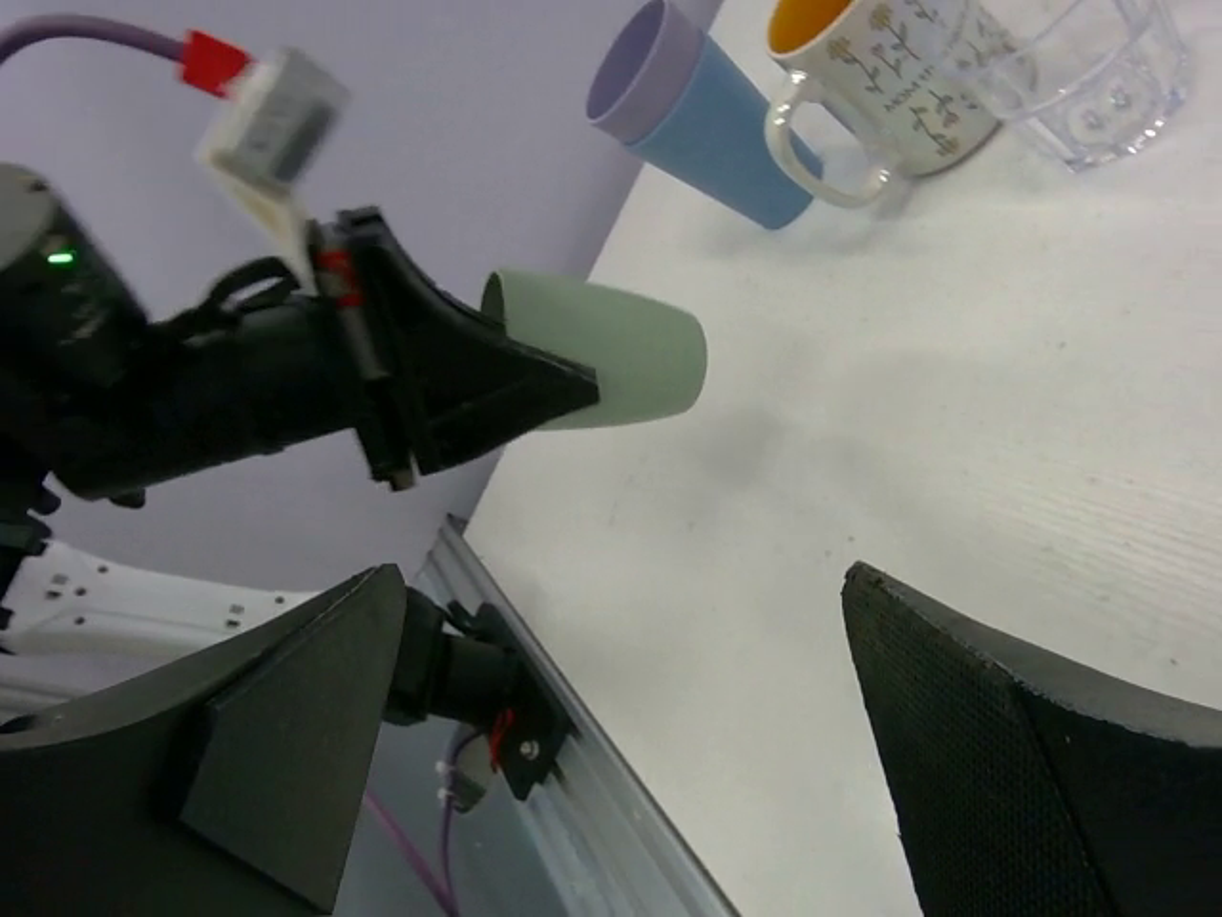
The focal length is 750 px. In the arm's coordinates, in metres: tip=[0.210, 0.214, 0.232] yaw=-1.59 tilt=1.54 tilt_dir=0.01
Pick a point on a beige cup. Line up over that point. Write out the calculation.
Beige cup: at (860, 58)
Spot straight below the gripper: (1123, 759)
Gap right in the image ~ 0.040 m (measured parallel to the ground, though from here the point appears left of the landing spot)
Gap up in the image ~ 0.314 m
Image right, in the arm's axes = (cos(yaw), sin(yaw)) = (cos(-1.59), sin(-1.59)) = (-0.019, -1.000)
Image up, in the arm's axes = (-sin(yaw), cos(yaw)) = (1.000, -0.019)
Move = gap right * image right + gap up * image up = 0.040 * (-0.019, -1.000) + 0.314 * (1.000, -0.019) = (0.313, -0.046) m
Goal = tip + move = (0.210, 0.214) + (0.313, -0.046) = (0.523, 0.168) m
Distance to move = sqrt(0.313**2 + (-0.046)**2) = 0.316 m
Lined up before the move (within 0.02 m)? 0.316 >= 0.02, so no
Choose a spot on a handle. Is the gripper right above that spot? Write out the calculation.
Handle: at (804, 86)
Spot straight below the gripper: (1123, 759)
Gap right in the image ~ 0.011 m (measured parallel to the ground, though from here the point appears left of the landing spot)
Gap up in the image ~ 0.321 m
Image right, in the arm's axes = (cos(yaw), sin(yaw)) = (cos(-1.59), sin(-1.59)) = (-0.019, -1.000)
Image up, in the arm's axes = (-sin(yaw), cos(yaw)) = (1.000, -0.019)
Move = gap right * image right + gap up * image up = 0.011 * (-0.019, -1.000) + 0.321 * (1.000, -0.019) = (0.321, -0.017) m
Goal = tip + move = (0.210, 0.214) + (0.321, -0.017) = (0.531, 0.197) m
Distance to move = sqrt(0.321**2 + (-0.017)**2) = 0.321 m
Lined up (within 0.02 m)? 0.321 >= 0.02, so no
